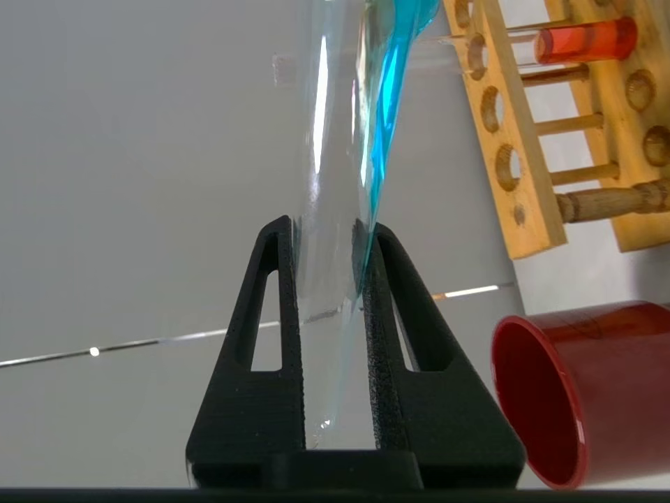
Give me the depth of the red cup near column 611, row 385. Report lengths in centimetres. 20.0
Could you figure out which of the surface at column 58, row 337 and the surface at column 598, row 228 is farther away? surface at column 58, row 337
Camera-wise, the surface at column 547, row 276 or the surface at column 193, row 139, which is closer? surface at column 547, row 276
How far back from the lens is the surface at column 197, row 284? Report lengths in centimetres. 41.6
Let me know the depth of the surface at column 482, row 369. Report lengths in centimetres. 41.7
the surface at column 481, row 228 further than 70 cm from cam no
